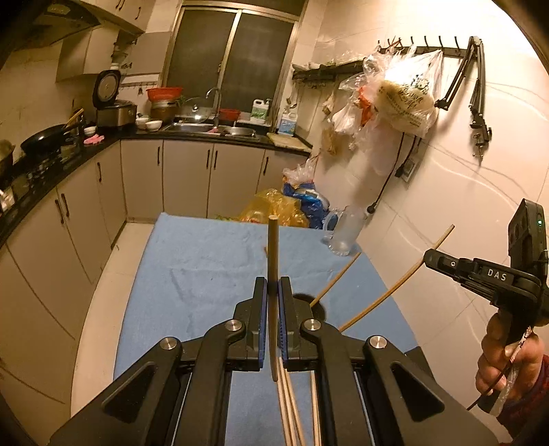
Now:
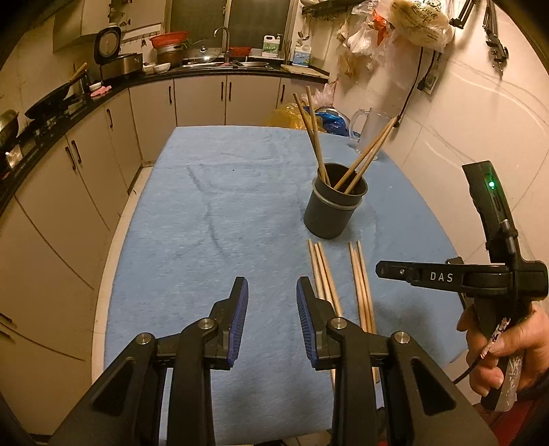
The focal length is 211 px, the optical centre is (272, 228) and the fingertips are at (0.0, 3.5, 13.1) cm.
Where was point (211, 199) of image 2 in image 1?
[192, 311]
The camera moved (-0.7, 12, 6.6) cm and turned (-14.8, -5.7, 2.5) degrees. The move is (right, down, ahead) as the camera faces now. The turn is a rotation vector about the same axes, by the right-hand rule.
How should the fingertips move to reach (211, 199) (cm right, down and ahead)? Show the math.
Match in image 1: (192, 311)
Lens distortion: too large to triangulate
Depth ≈ 36.2 cm
Right of the camera ≈ -10.8 cm
Down from the camera ≈ -5.1 cm
From the fingertips = (right, down, depth) - fingertips = (-10.8, -5.1, 36.2) - (0.0, 3.5, 13.1) = (-10.8, -8.6, 23.1) cm
Between the fingers? no
